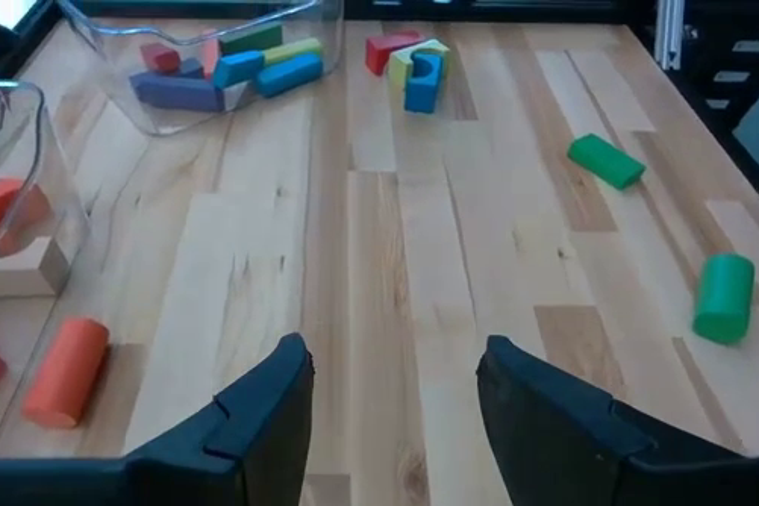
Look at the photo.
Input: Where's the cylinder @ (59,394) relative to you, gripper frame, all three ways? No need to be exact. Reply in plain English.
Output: The fingertips will meet the cylinder @ (59,394) after a gripper-frame move of 17 cm left, 10 cm down and 14 cm forward.
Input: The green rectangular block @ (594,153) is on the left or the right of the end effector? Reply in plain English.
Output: To reach the green rectangular block @ (594,153), the hand has to go right.
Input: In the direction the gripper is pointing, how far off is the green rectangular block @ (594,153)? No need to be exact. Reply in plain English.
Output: Ignoring sideways offset, the green rectangular block @ (594,153) is ahead of the fingertips along the tool axis by 35 cm.
